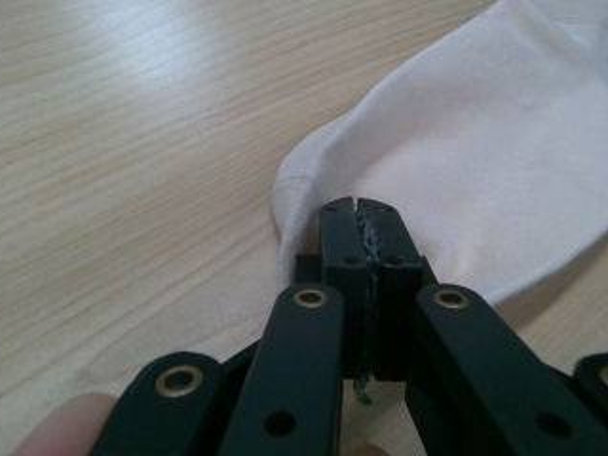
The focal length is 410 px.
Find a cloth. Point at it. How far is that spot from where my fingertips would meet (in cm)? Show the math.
Where the fingertips would meet: at (351, 251), depth ≈ 11.2 cm
Cloth: at (513, 137), depth ≈ 13.9 cm
Forward = object depth - fingertip depth = 13.9 - 11.2 = 2.7 cm
Right of the fingertips ≈ 5.8 cm
Down from the fingertips ≈ -3.7 cm
Straight-line distance = √(forward² + right² + down²) = √(2.7² + 5.8² + (-3.7)²) = 7.4 cm
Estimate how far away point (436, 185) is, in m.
0.115
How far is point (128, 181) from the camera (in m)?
0.122
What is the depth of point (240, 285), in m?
0.108
